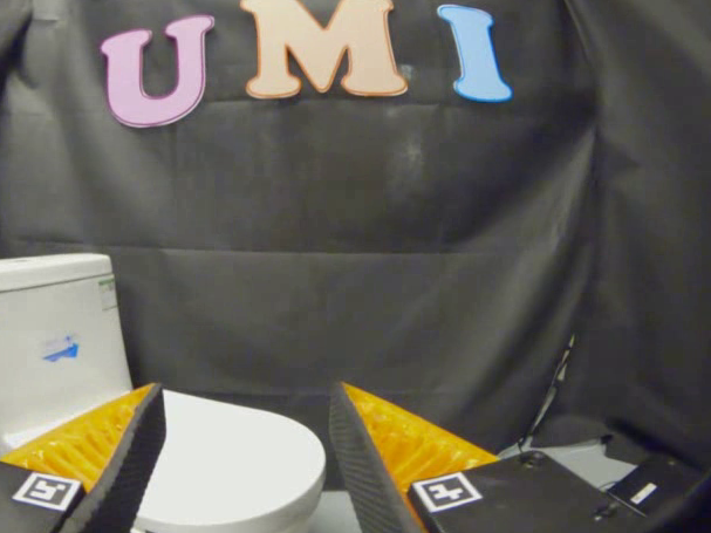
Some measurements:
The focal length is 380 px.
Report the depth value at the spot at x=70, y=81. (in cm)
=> 63.6 cm.
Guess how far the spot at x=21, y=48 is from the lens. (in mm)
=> 560 mm.
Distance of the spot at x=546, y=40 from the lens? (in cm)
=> 69.0 cm.
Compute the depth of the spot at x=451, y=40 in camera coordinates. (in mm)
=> 685 mm.
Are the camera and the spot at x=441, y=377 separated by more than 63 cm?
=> Yes.
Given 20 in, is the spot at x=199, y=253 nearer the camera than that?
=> No.
